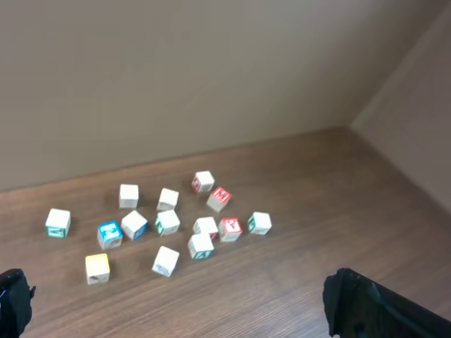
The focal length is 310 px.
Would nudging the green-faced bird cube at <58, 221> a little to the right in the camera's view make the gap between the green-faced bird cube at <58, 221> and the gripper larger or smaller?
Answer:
smaller
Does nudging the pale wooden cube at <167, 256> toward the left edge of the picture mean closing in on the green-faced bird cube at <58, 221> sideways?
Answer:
yes
